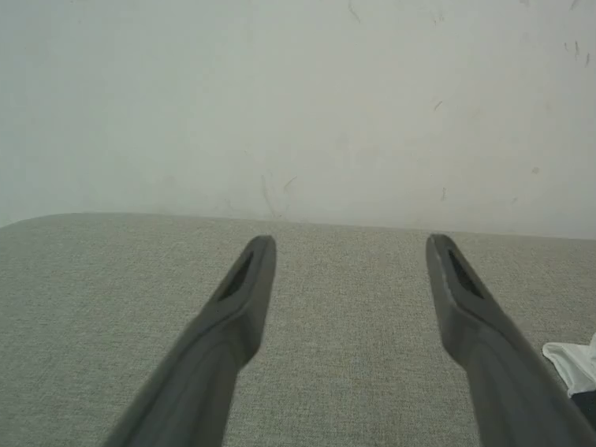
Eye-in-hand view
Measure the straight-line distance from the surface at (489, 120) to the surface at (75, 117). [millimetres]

565

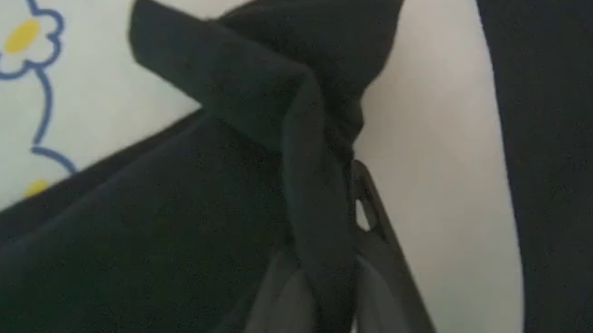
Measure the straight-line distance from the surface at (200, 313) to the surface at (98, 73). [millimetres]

60

